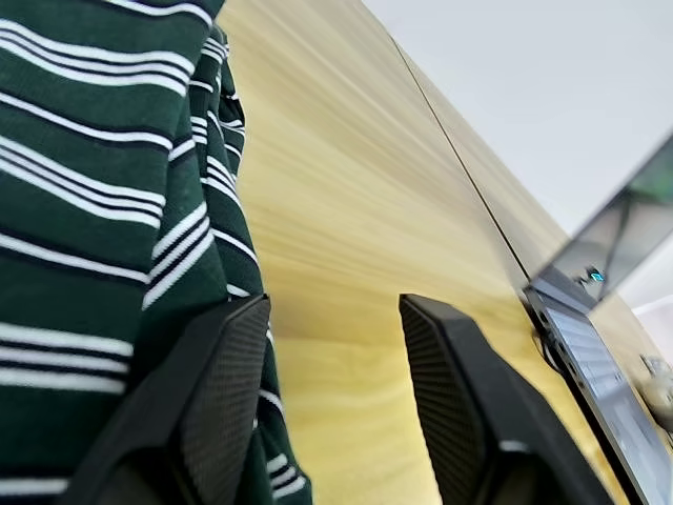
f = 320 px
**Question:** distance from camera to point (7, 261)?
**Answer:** 2.5 inches.

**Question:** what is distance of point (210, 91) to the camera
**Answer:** 5.5 inches.

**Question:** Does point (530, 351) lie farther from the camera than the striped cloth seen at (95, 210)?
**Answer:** Yes.

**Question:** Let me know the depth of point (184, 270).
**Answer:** 3.6 inches.

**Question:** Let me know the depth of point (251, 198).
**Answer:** 5.8 inches.

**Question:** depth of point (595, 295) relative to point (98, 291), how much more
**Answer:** 12.2 inches.

